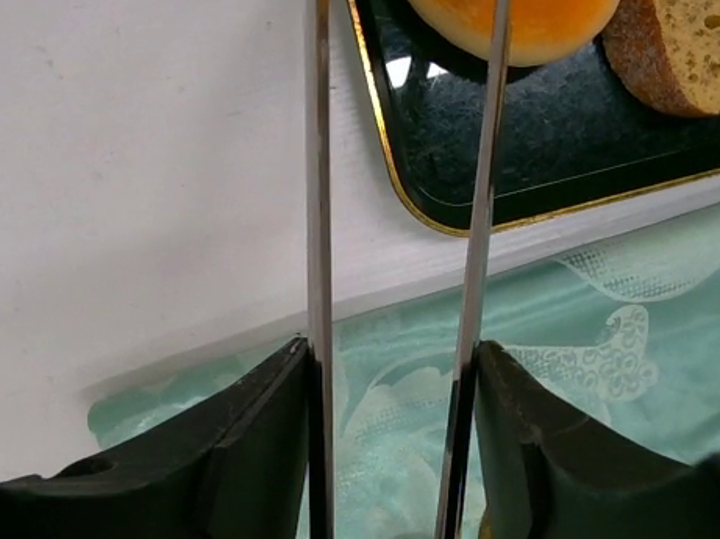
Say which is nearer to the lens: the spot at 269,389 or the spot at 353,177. the spot at 269,389
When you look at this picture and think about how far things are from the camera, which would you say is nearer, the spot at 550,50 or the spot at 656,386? the spot at 550,50
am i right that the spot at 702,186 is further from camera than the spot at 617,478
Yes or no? yes
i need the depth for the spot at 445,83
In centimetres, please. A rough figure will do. ~23 cm
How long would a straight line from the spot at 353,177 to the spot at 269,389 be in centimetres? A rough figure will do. ~14 cm
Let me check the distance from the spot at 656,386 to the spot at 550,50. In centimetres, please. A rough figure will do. ~15 cm
